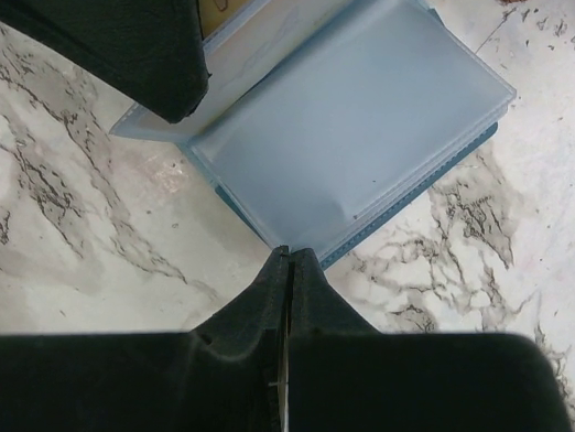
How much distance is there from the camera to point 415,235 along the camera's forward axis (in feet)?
0.614

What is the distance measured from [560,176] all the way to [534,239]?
0.102 ft

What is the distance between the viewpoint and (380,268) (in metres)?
0.191

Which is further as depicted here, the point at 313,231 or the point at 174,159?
the point at 174,159

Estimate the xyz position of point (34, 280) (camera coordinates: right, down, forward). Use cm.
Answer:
(-9.9, 2.5, 17.6)

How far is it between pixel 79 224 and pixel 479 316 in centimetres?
18.2

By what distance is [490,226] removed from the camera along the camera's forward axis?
19.0 cm

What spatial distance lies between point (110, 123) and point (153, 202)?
3.3cm

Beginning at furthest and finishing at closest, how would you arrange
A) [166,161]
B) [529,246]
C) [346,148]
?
[529,246], [166,161], [346,148]

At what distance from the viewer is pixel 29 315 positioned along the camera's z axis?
0.181 metres

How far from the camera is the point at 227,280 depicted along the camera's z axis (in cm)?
18.5

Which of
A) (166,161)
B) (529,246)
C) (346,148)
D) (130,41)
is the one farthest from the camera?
(529,246)

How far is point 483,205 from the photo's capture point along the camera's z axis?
18.6 cm

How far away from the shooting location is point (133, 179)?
0.167 meters

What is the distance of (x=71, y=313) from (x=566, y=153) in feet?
0.731

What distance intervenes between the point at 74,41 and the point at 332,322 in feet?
0.234

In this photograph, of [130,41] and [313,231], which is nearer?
[130,41]

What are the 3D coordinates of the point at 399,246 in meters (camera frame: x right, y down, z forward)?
(0.049, 0.013, 0.188)

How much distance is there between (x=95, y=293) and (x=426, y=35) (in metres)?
0.160

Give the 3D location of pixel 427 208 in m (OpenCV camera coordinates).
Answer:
(0.061, -0.003, 0.184)

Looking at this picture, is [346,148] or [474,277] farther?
[474,277]

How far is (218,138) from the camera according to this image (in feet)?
0.499

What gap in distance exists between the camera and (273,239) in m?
0.150
